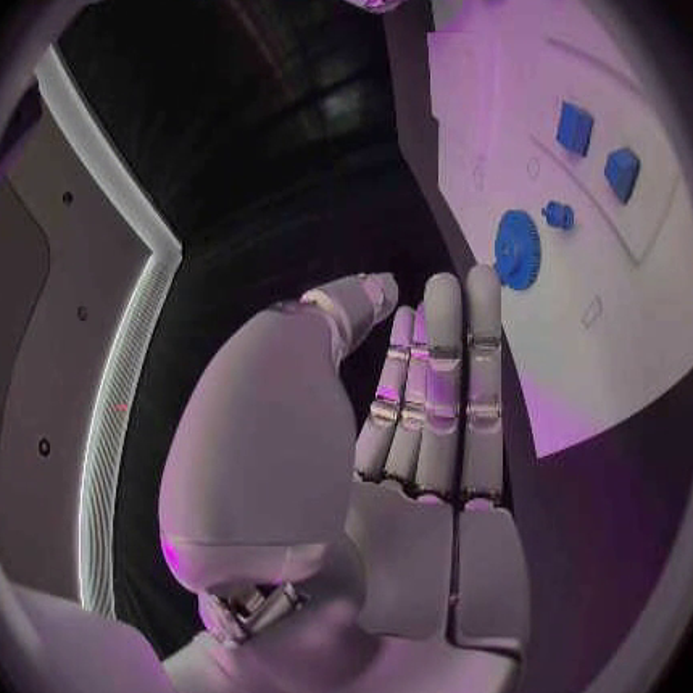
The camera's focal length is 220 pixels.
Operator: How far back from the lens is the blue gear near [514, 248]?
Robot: 15.3 centimeters
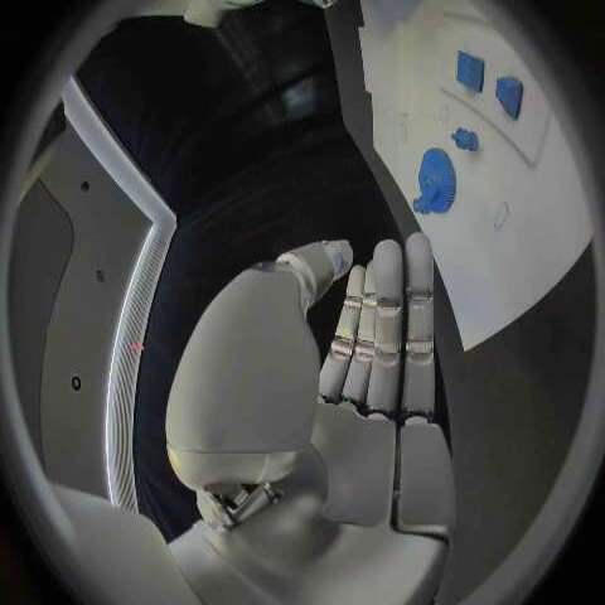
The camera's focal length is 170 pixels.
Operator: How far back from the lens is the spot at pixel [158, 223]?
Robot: 123.0 centimeters
